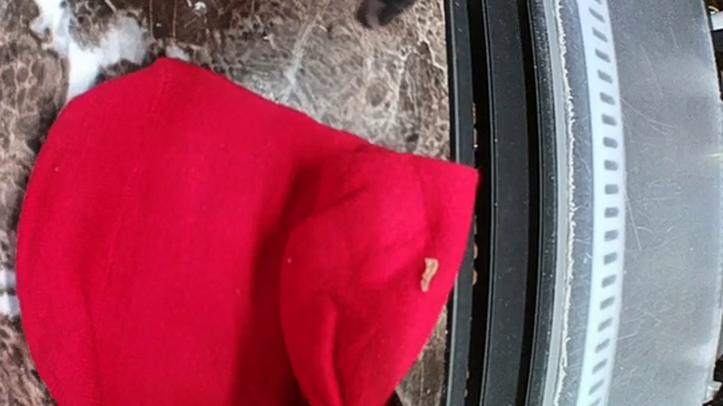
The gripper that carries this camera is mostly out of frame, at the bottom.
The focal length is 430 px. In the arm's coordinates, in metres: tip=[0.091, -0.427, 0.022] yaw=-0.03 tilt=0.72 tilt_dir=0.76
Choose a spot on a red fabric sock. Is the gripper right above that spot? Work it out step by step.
Red fabric sock: at (233, 262)
Where the gripper would land: (327, 385)
Error right in the image ≈ -0.025 m
Error up in the image ≈ 0.034 m
Image right, in the arm's axes = (cos(yaw), sin(yaw)) = (cos(-0.03), sin(-0.03)) = (1.000, -0.030)
Image up, in the arm's axes = (-sin(yaw), cos(yaw)) = (0.030, 1.000)
Move = error right × image right + error up × image up = -0.025 × (1.000, -0.030) + 0.034 × (0.030, 1.000) = (-0.024, 0.035) m
Target = tip + move = (0.091, -0.427) + (-0.024, 0.035) = (0.067, -0.392) m
Length of the move = √((-0.024)² + 0.035²) = 0.042 m
Lined up (within 0.02 m)? 0.042 ≥ 0.02, so no
